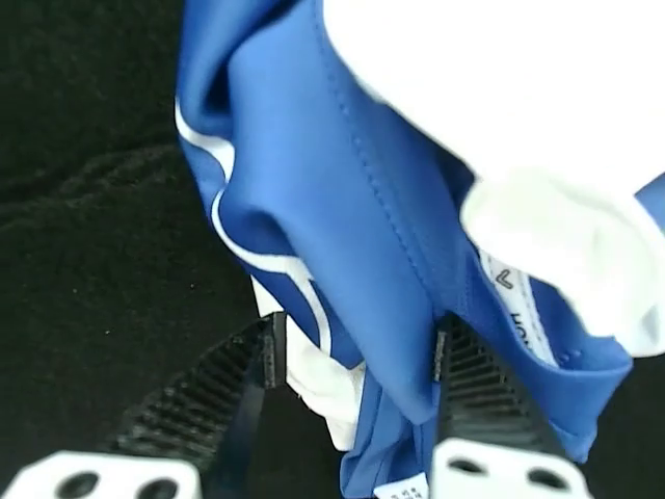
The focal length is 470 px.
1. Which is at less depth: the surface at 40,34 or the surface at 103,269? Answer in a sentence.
It looks like the surface at 40,34 is nearer.
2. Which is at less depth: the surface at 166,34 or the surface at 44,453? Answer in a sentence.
It looks like the surface at 166,34 is nearer.
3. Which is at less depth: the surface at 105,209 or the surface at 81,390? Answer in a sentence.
It looks like the surface at 105,209 is nearer.
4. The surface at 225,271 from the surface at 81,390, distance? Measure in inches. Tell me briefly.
Looks like 3.2 inches.
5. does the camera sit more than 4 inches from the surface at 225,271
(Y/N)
Y
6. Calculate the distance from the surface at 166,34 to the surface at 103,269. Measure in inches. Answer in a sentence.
That's roughly 3.3 inches.
